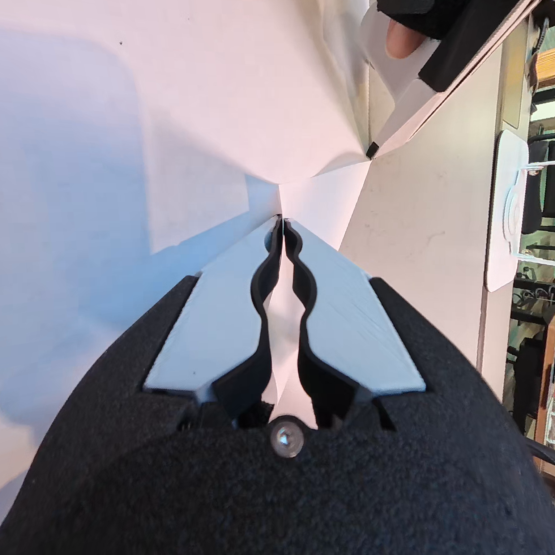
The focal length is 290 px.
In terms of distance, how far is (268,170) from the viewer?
144 mm

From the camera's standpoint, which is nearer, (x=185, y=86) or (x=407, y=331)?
(x=407, y=331)

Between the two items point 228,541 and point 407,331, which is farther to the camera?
point 407,331

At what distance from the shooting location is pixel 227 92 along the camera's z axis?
12.3cm

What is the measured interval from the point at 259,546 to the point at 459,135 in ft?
1.17

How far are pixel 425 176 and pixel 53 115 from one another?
261mm

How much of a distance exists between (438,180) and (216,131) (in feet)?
0.77

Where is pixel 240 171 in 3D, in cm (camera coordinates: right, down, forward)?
(-1.7, -5.1, 13.4)

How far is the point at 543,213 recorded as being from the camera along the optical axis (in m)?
1.82

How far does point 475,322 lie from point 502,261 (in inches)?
4.62

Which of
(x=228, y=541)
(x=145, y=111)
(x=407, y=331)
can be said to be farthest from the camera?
(x=145, y=111)

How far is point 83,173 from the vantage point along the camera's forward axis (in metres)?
0.10

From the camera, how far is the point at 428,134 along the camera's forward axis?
24.2 cm

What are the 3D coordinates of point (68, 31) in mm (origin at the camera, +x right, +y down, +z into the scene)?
(-66, -78, 87)

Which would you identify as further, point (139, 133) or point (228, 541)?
point (139, 133)

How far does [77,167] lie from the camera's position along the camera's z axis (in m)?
0.10

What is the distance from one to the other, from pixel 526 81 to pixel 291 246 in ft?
1.84

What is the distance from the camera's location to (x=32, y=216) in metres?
0.09

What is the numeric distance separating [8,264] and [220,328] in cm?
6.9

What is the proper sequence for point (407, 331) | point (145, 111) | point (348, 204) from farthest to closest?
point (348, 204) → point (145, 111) → point (407, 331)

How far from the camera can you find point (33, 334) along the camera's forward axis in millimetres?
98

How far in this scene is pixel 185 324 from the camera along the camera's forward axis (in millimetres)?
82

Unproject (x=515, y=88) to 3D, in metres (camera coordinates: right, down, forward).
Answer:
(0.338, -0.270, 0.380)
